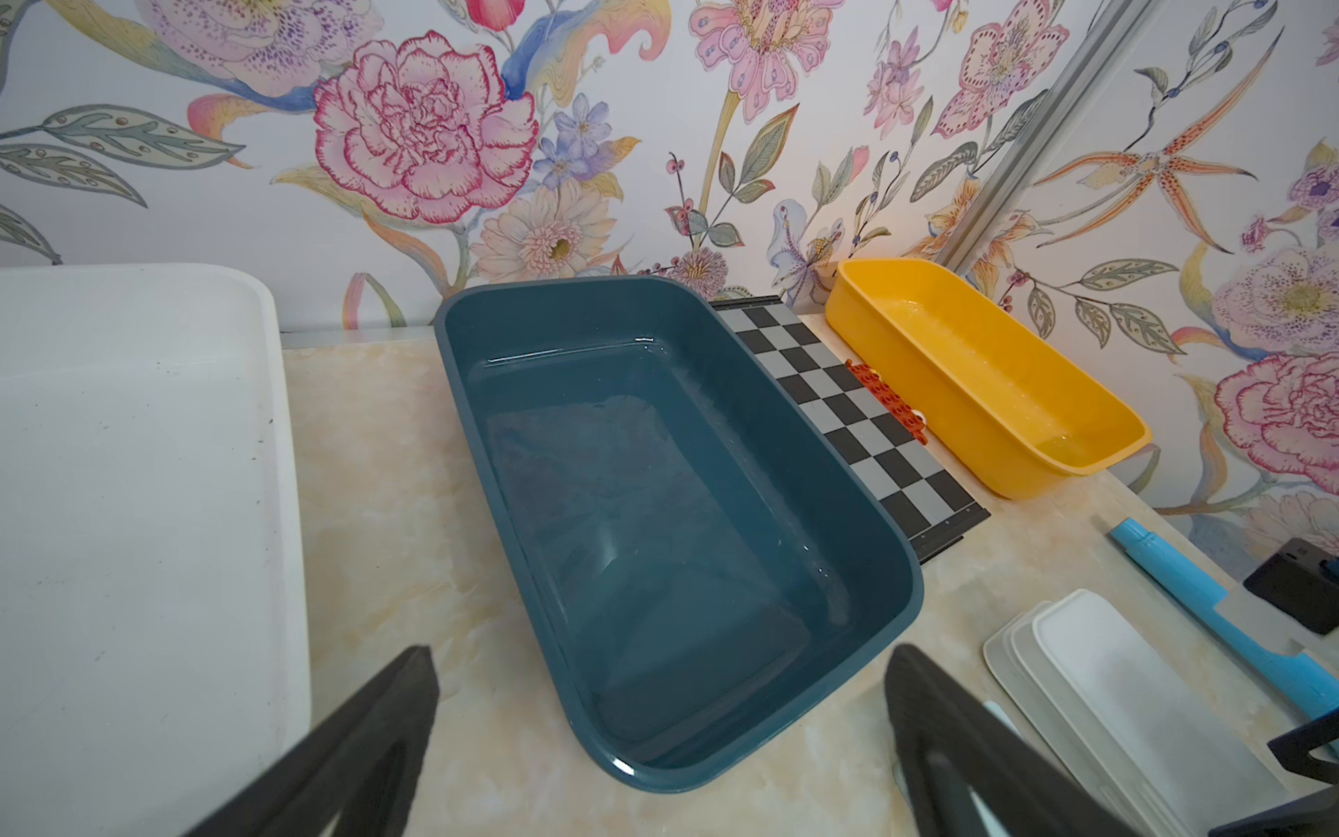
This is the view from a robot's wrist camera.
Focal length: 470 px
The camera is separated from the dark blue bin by 34.3 cm.
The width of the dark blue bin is 35.0 cm.
